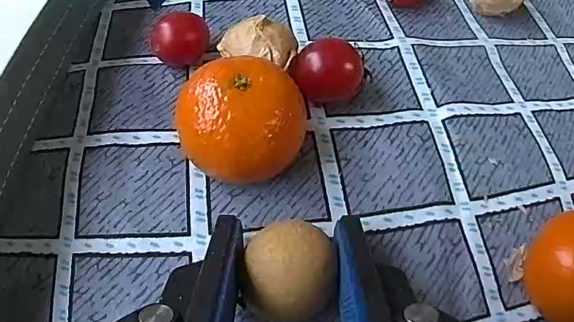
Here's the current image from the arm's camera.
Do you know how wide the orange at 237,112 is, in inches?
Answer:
about 1.5in
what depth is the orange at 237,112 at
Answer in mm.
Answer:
about 121mm
